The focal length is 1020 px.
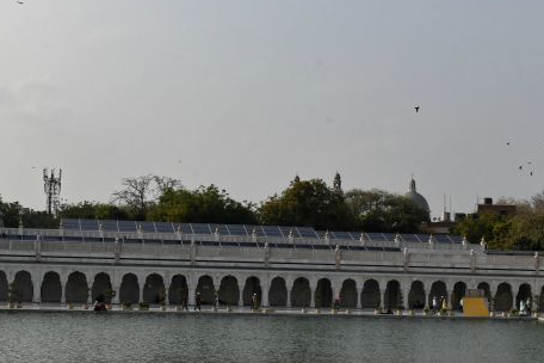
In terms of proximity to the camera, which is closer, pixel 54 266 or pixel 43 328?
pixel 43 328

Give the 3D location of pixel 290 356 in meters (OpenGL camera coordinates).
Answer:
(0.67, -6.38, -36.80)

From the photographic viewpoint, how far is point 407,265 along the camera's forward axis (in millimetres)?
76819

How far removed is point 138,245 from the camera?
72.8 m

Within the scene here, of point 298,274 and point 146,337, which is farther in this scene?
point 298,274

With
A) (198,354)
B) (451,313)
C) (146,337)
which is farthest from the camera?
(451,313)

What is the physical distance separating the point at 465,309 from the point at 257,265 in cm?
1542

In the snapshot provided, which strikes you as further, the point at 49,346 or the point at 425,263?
the point at 425,263

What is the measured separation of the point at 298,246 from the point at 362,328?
25.5 meters

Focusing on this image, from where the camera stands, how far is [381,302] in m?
76.6

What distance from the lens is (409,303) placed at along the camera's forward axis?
257 feet

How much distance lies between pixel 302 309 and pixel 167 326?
61.4 feet

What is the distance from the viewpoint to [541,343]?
47.6 metres

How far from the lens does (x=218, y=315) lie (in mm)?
60411

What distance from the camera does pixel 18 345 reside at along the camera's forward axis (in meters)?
37.6

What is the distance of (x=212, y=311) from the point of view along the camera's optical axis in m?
62.8

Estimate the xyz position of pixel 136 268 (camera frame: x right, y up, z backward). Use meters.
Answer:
(-9.56, -6.14, -72.00)

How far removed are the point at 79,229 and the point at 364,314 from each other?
24.9 meters

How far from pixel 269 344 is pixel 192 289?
3185 centimetres

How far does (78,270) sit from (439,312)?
25.4 metres

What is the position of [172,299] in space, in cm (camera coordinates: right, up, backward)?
(-723, -855, -7376)

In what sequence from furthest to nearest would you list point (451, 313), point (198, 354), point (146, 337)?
1. point (451, 313)
2. point (146, 337)
3. point (198, 354)

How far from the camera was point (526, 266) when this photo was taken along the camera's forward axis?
78.0 metres
